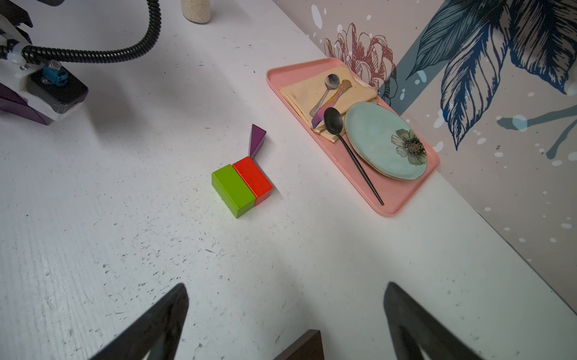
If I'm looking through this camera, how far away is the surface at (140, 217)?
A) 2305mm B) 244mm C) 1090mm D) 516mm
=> B
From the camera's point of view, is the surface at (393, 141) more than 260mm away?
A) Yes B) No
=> A
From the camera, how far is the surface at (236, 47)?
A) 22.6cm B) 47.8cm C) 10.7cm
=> B
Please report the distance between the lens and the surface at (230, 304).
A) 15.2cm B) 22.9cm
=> B
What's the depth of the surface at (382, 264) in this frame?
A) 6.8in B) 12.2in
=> B
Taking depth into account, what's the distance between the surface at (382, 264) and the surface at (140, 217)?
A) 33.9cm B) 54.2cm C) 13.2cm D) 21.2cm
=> A
